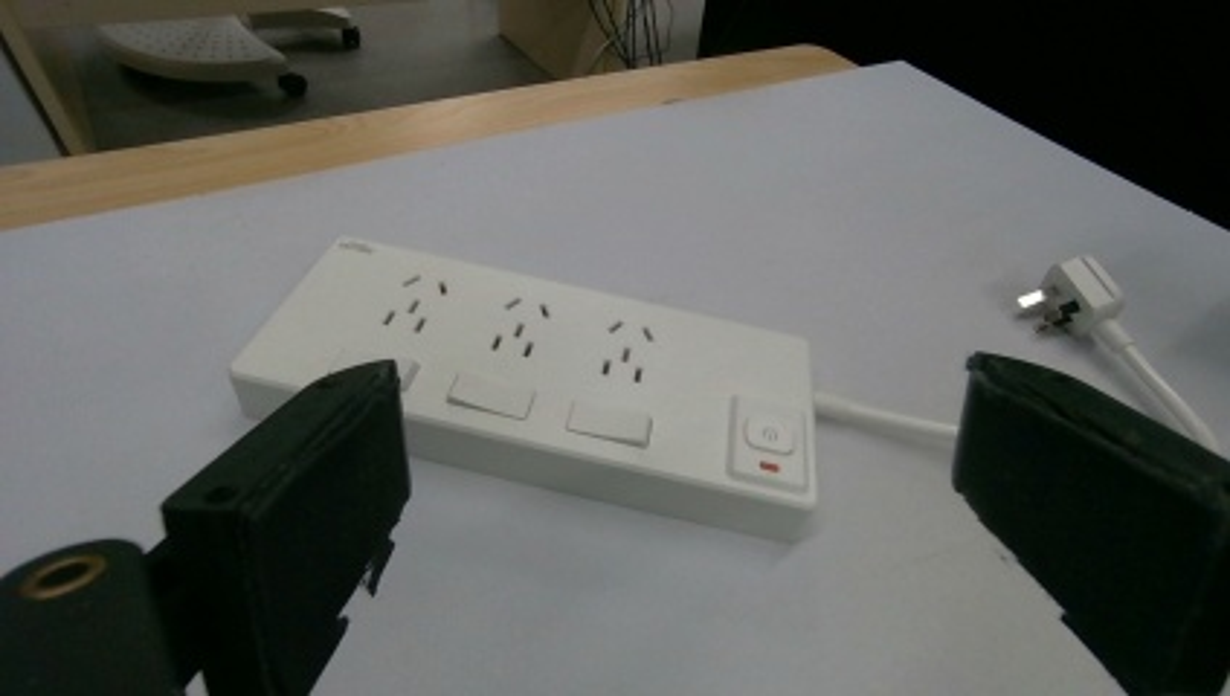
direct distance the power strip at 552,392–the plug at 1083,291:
0.280 m.
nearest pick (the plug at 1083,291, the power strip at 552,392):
The power strip.
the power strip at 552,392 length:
0.213 m.
